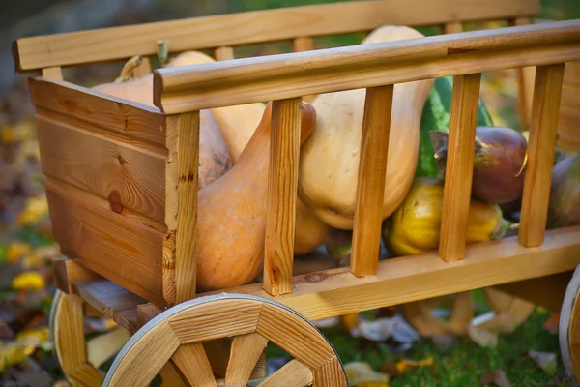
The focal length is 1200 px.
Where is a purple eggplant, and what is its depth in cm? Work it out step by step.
Location: (491, 163)
Edge pixels: (429, 133), (523, 177)
Span in the image = sqrt((523 - 429)^2 + (177 - 133)^2) = 104 px
Real span: about 13.8 cm
Distance = focal length * real span / span in the image = 1200 * 13.8 / 104 = 159.2 cm
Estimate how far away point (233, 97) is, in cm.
134.0
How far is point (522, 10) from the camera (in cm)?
197.6
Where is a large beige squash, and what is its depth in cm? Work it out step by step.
Location: (345, 144)
Edge pixels: (320, 218), (420, 34)
Span in the image = sqrt((420 - 320)^2 + (218 - 34)^2) = 209 px
Real span: about 27.0 cm
Distance = focal length * real span / span in the image = 1200 * 27.0 / 209 = 155.0 cm
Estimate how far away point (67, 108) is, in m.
1.494
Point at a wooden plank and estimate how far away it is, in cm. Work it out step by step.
Location: (282, 194)
Edge pixels: (276, 293), (288, 100)
Span in the image = sqrt((288 - 276)^2 + (293 - 100)^2) = 193 px
Real span: about 22.7 cm
Distance = focal length * real span / span in the image = 1200 * 22.7 / 193 = 141.1 cm
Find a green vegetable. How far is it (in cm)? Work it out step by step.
Location: (440, 123)
Edge pixels: (416, 176), (452, 78)
Span in the image = sqrt((452 - 416)^2 + (176 - 78)^2) = 104 px
Real span: about 14.8 cm
Distance = focal length * real span / span in the image = 1200 * 14.8 / 104 = 170.8 cm
